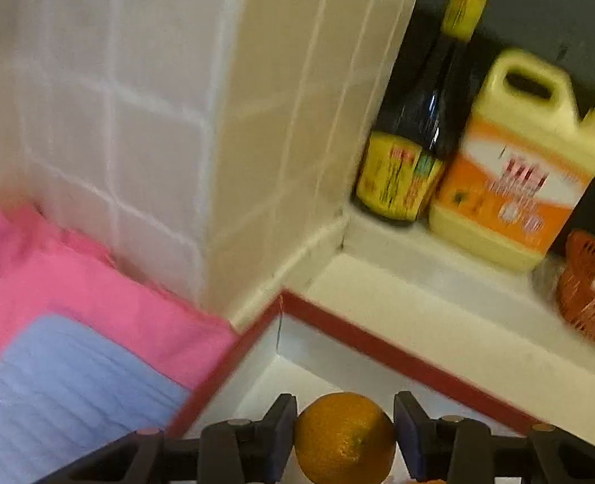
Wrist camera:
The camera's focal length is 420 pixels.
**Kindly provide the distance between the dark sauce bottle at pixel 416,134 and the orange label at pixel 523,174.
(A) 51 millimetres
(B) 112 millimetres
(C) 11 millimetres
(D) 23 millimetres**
(B) 112 millimetres

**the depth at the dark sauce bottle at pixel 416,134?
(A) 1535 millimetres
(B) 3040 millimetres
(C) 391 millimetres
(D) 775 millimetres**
(C) 391 millimetres

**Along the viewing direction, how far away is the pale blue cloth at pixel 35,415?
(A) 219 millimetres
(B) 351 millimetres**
(A) 219 millimetres

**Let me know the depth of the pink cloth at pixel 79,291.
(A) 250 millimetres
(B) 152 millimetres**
(A) 250 millimetres

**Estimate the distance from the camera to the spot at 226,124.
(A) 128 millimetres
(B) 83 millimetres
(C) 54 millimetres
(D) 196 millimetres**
(D) 196 millimetres

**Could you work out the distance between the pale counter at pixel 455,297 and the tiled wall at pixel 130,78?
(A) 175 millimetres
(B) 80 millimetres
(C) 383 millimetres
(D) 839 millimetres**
(C) 383 millimetres

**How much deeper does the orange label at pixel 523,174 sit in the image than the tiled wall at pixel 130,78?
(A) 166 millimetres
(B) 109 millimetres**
(A) 166 millimetres

